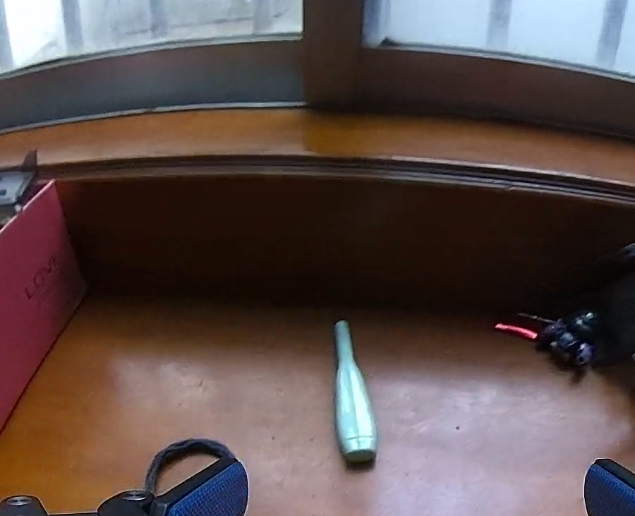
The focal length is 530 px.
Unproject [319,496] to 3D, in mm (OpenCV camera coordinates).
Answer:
(-2, 116, 240)

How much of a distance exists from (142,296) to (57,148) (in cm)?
14.4

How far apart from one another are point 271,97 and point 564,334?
0.298 meters

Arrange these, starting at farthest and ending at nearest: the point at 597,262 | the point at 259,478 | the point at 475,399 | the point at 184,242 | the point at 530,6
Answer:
the point at 530,6
the point at 184,242
the point at 597,262
the point at 475,399
the point at 259,478

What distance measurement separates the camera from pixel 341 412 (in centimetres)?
27.0

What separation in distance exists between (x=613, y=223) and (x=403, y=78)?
18.6 cm

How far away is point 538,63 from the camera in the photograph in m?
0.352

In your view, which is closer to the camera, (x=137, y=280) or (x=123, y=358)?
(x=123, y=358)

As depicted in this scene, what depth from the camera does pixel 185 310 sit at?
361mm

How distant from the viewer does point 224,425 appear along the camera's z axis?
11.00 inches

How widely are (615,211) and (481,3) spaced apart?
0.932 ft

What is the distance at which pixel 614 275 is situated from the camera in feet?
1.003

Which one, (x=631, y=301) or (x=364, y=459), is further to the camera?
(x=631, y=301)

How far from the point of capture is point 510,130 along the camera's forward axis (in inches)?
14.15

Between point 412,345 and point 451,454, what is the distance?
0.082 metres

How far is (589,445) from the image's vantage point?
0.812ft

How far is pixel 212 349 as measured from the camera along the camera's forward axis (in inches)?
12.93

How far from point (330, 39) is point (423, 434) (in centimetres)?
28.2

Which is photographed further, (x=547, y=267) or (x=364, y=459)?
(x=547, y=267)

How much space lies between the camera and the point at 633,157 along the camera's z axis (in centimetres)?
32.9

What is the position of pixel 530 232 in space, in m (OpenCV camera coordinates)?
(0.132, -0.018, 0.312)

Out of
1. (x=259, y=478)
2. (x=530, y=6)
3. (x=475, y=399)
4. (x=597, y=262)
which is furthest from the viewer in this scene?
(x=530, y=6)

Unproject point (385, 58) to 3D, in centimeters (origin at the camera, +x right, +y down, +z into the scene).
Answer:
(4.5, -15.0, 37.3)
